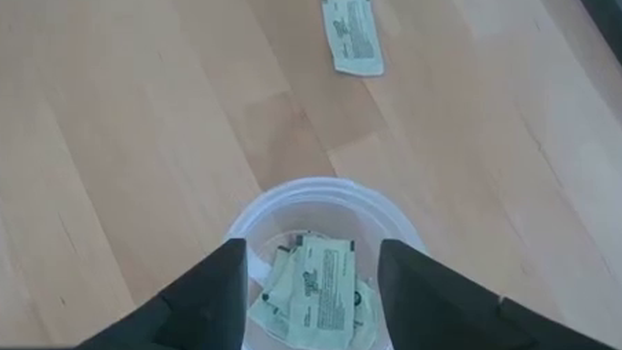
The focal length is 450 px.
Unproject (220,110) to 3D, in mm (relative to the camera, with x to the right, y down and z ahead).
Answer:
(-56, -39, 273)

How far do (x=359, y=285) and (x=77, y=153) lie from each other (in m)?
0.178

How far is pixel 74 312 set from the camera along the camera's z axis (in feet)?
0.732

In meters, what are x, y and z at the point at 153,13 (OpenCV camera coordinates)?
(-0.100, -0.102, 0.278)

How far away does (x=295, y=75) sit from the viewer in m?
0.292

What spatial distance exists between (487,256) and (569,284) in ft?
0.190

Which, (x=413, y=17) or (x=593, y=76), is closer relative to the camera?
(x=413, y=17)

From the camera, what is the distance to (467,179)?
0.303 meters

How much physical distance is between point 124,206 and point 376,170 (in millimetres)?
154

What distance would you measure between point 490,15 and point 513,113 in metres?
0.075

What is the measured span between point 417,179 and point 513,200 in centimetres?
6.8

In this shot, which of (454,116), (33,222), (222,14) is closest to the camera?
(33,222)

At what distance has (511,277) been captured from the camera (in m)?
0.293

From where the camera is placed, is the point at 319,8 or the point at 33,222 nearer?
the point at 33,222

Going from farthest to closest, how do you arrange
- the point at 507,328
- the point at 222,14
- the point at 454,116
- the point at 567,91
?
1. the point at 567,91
2. the point at 454,116
3. the point at 222,14
4. the point at 507,328

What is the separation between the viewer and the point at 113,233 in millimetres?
239

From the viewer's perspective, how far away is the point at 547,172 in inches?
12.60

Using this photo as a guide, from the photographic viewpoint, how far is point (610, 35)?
36.0 cm

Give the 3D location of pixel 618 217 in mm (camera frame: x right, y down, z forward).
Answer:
(207, 29, 325)

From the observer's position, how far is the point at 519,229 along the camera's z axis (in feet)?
0.995

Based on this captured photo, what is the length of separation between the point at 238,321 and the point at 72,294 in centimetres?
16.8

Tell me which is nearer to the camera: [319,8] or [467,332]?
[467,332]

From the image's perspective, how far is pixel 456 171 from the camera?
30.3 centimetres
